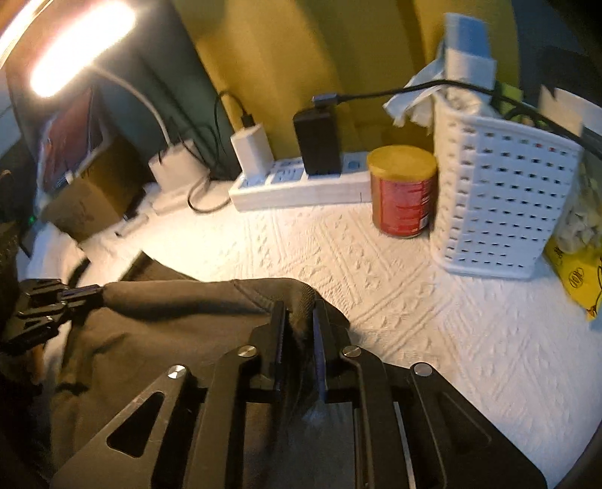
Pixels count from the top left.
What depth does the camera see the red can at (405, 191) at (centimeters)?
15.0 cm
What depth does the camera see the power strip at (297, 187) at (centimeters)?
22.8 cm
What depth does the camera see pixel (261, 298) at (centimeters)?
13.7 cm
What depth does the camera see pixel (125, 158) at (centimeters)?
35.2 cm
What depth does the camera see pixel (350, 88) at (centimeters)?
18.5 cm
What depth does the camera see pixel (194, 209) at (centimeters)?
28.8 cm
